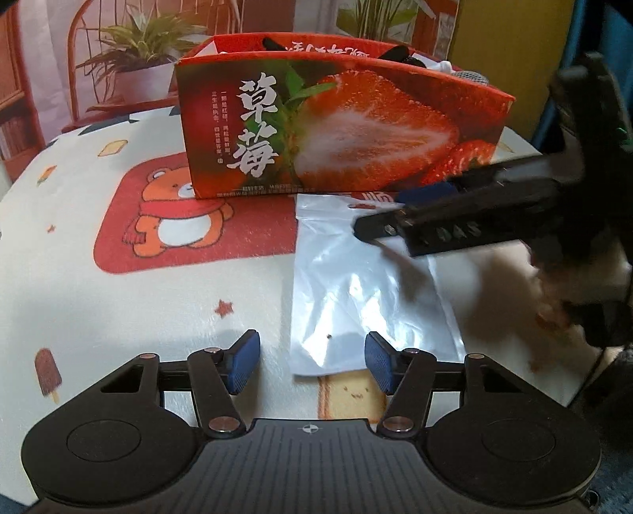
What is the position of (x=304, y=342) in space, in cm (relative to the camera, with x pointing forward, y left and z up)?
(17.2, 0.4, -4.5)

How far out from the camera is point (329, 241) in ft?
0.731

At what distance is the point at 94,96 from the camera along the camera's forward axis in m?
0.466

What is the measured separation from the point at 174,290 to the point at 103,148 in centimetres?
31.5

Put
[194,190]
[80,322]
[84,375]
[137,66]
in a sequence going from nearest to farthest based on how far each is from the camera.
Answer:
[84,375]
[80,322]
[194,190]
[137,66]

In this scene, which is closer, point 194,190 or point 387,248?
point 387,248

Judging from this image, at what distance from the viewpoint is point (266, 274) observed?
0.206 m

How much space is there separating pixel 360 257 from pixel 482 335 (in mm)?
108

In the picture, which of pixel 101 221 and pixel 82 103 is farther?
pixel 82 103

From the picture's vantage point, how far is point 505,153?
0.430m

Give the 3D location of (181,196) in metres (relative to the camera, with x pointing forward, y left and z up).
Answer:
(0.258, 0.124, 0.068)

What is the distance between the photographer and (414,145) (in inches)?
9.59

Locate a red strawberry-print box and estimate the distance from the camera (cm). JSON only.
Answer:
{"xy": [340, 131], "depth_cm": 22.4}

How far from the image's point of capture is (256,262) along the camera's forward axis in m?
0.212

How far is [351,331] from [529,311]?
6.32 inches

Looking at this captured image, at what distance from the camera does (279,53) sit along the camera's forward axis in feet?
0.552

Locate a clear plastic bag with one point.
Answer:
(356, 285)

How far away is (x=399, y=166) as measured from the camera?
26.0 cm

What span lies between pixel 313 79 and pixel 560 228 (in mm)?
189
